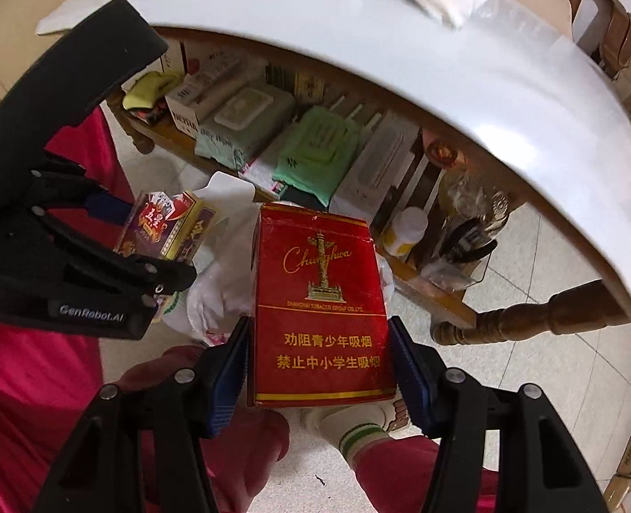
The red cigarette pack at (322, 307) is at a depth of 10.6 cm.
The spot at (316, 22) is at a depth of 9.2 cm.
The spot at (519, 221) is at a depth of 66.2 cm.
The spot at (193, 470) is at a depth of 4.2 cm.
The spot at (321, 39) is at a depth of 8.9 cm.
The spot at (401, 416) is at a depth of 42.9 cm.
